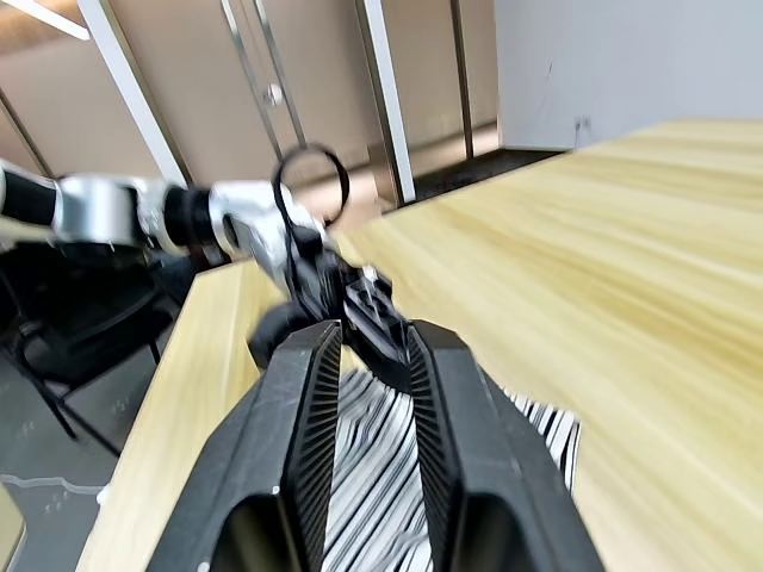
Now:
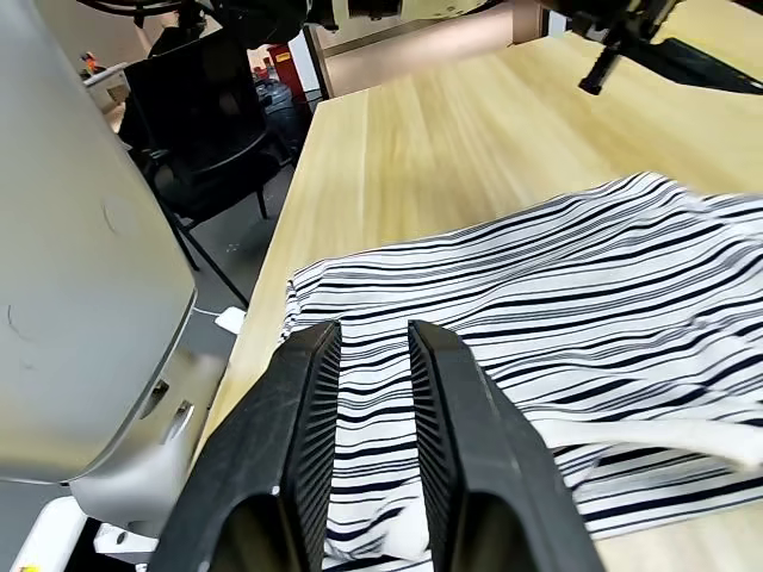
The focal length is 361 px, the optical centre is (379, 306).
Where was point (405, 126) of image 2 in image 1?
[272, 297]
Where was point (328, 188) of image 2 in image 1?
[195, 366]
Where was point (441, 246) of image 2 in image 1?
hidden
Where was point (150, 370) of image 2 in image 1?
out of view
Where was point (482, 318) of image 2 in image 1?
hidden
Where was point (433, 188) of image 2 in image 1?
hidden
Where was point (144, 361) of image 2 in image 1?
out of view
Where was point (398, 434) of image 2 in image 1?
out of view
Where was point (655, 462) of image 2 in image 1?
out of view
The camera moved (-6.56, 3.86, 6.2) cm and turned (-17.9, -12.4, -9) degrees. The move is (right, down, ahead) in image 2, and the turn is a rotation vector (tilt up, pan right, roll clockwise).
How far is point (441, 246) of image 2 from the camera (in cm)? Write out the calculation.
Match in image 1: hidden, so can't triangulate
Depth by eye ≈ 30.1 cm
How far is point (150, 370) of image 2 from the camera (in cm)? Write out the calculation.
Match in image 1: out of view, so can't triangulate
Depth by eye ≈ 18.2 cm
